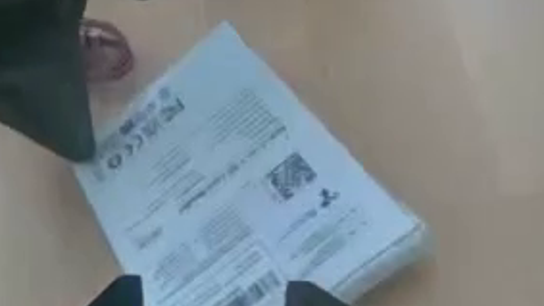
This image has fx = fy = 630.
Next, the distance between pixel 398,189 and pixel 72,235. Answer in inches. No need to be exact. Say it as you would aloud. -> five inches
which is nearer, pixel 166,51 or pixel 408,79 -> pixel 408,79
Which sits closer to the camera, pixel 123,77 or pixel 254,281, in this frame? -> pixel 254,281
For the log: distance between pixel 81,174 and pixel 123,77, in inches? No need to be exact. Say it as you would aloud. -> two inches
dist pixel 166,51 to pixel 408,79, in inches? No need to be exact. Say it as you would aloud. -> four inches
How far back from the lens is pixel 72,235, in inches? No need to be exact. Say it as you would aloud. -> nine inches
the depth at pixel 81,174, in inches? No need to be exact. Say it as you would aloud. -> nine inches
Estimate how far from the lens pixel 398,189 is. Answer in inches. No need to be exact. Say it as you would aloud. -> eight inches
